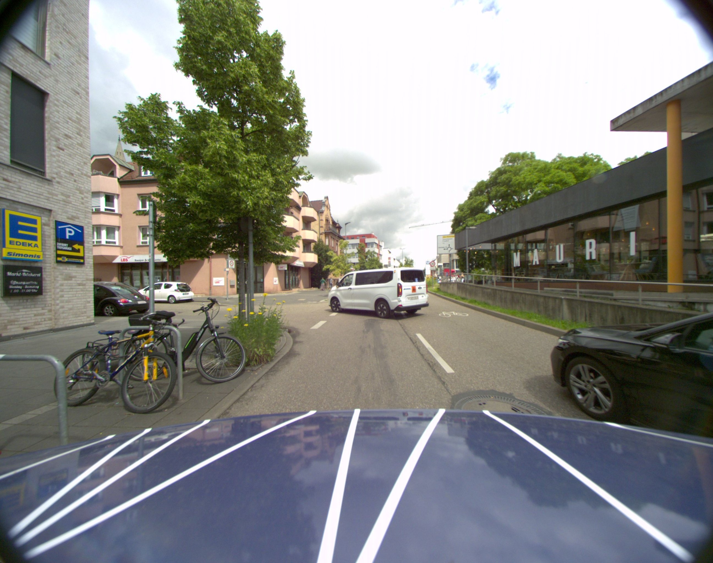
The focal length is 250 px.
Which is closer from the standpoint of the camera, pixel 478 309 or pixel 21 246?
pixel 21 246

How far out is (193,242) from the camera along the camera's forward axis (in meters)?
4.55

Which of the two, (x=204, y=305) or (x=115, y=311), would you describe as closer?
(x=115, y=311)

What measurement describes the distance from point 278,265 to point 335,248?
110ft

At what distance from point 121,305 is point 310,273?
23703 millimetres

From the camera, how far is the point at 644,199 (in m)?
8.45

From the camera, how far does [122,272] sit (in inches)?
881

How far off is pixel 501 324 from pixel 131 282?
28528 millimetres

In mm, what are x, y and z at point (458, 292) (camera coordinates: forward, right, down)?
(16318, 6575, 543)

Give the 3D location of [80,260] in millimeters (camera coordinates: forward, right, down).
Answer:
(8039, -8914, -757)

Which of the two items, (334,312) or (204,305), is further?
(204,305)

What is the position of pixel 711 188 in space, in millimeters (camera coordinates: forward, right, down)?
(7063, 9974, -2691)

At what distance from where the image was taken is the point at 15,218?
6.47 meters

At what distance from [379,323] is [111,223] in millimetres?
25296

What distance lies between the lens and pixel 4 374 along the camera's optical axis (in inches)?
175

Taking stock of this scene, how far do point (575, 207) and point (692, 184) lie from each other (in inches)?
141

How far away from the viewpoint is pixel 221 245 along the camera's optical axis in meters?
6.03

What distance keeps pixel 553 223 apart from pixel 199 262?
14.6m

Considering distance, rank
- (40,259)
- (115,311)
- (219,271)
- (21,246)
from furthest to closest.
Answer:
(219,271) → (115,311) → (40,259) → (21,246)

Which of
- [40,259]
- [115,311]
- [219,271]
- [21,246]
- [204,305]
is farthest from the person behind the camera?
[219,271]

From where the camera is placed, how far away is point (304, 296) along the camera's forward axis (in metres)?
21.7

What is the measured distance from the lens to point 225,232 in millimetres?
5463

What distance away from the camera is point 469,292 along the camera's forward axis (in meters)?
14.1
